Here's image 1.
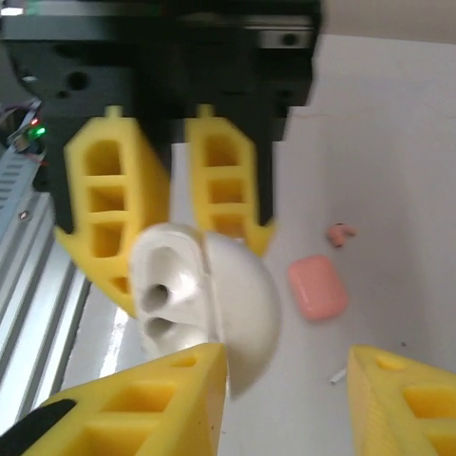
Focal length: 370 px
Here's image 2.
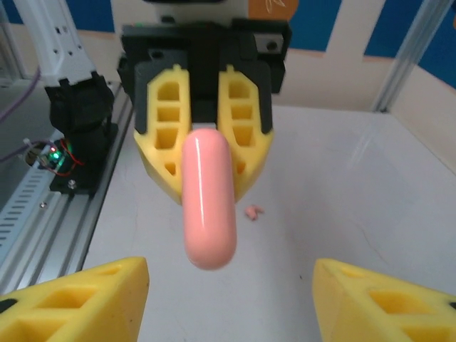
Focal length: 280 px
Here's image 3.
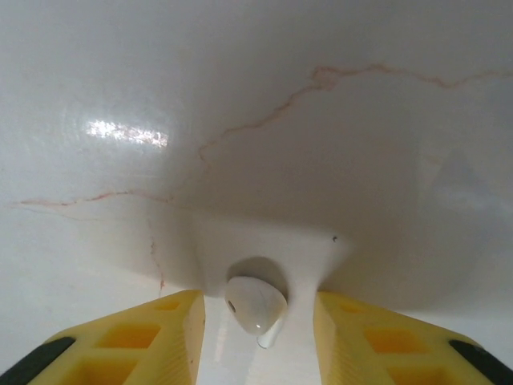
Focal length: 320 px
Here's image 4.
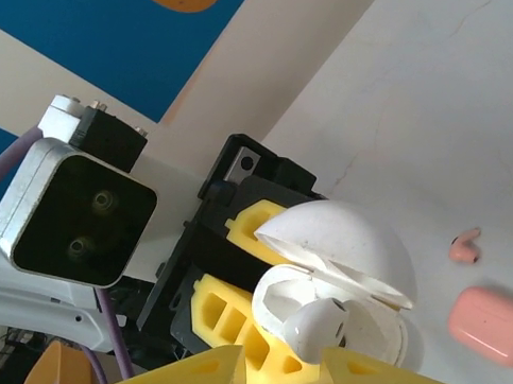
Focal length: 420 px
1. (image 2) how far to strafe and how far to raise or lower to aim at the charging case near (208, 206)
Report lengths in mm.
Left: 8 millimeters, up: 15 millimeters
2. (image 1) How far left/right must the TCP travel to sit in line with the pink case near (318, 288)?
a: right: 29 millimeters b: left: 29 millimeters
a: right: 29 millimeters
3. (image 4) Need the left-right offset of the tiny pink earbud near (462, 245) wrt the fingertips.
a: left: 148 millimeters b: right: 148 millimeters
b: right: 148 millimeters
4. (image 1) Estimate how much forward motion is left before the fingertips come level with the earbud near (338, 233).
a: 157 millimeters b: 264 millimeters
b: 264 millimeters
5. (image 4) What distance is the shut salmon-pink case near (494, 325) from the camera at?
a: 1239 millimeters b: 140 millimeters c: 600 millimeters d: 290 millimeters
d: 290 millimeters
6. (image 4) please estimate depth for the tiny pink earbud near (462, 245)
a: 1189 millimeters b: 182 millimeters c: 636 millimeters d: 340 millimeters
d: 340 millimeters
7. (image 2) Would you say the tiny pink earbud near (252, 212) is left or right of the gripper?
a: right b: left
a: right
